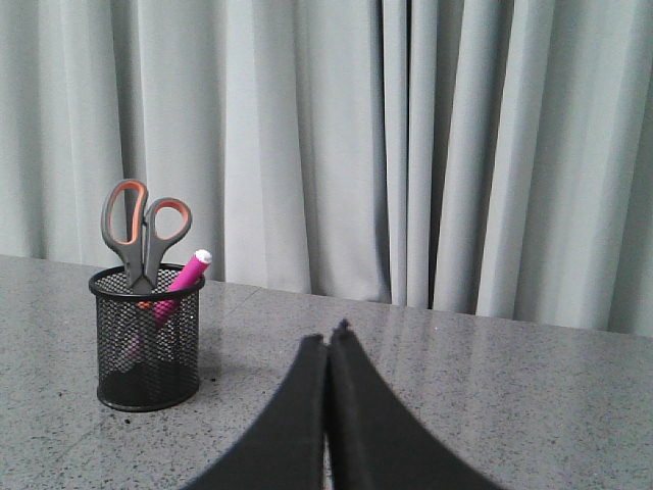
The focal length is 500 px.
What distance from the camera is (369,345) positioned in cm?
54.4

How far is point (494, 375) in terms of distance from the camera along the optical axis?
492 mm

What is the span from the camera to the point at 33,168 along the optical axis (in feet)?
2.591

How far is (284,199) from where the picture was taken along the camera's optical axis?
0.688 m

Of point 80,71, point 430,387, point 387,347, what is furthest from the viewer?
point 80,71

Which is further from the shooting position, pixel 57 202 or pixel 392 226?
pixel 57 202

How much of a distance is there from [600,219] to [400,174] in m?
0.253

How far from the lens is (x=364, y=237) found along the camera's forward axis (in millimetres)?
713

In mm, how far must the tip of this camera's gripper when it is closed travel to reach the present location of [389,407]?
38

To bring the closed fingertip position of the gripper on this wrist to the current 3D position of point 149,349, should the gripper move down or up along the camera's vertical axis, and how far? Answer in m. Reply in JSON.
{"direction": "down", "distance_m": 0.057}

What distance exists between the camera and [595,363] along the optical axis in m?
0.533

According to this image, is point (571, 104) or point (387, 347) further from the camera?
point (571, 104)

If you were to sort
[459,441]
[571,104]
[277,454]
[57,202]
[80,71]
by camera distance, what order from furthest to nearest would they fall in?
1. [57,202]
2. [80,71]
3. [571,104]
4. [459,441]
5. [277,454]

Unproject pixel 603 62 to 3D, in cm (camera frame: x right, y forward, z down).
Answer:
(32.4, 59.8, -20.4)

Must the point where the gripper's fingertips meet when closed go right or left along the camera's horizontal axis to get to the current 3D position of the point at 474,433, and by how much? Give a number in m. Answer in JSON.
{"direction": "right", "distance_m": 0.112}

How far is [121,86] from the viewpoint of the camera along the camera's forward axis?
29.06 inches

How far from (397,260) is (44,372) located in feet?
1.414

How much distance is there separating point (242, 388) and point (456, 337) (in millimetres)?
267

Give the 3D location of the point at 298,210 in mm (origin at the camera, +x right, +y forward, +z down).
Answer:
(-45, 701, -33)

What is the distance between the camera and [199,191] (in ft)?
2.397

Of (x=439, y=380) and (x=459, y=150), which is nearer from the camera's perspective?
(x=439, y=380)

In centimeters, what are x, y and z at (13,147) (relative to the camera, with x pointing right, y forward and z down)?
(-48.0, 76.5, -13.2)

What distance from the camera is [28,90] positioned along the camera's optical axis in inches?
30.29

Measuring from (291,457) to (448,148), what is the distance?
641 mm

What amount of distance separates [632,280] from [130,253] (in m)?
0.606

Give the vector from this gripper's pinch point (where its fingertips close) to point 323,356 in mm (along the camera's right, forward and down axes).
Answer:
(-2, -19, -8)

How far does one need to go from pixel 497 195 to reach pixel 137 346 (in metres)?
0.467
